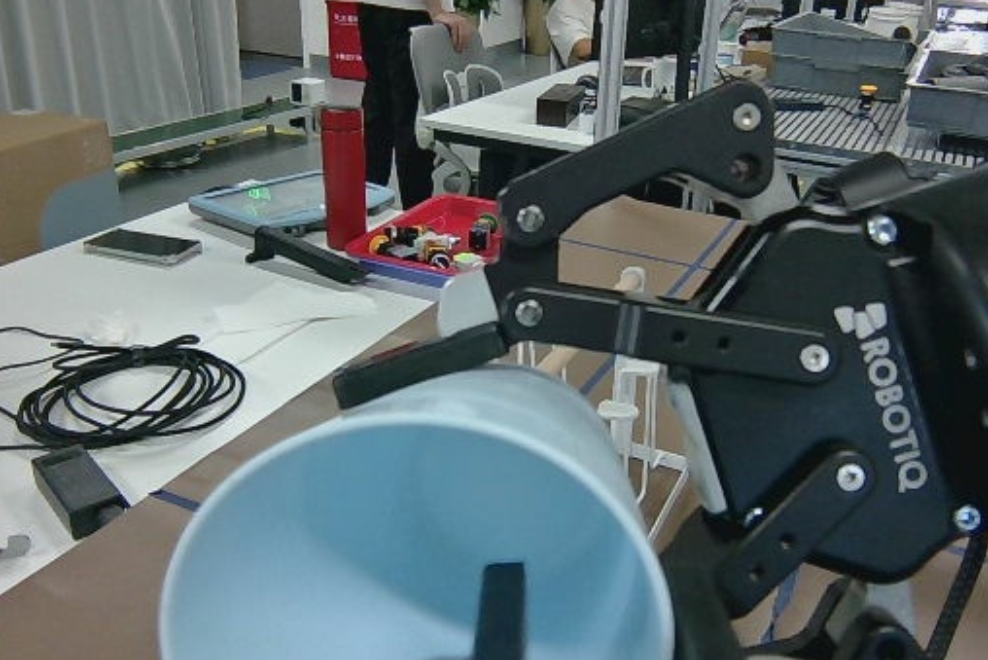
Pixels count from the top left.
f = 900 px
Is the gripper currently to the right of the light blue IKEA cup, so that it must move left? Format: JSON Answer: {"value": true}
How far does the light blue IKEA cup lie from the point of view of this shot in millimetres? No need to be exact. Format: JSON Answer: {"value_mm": 186}
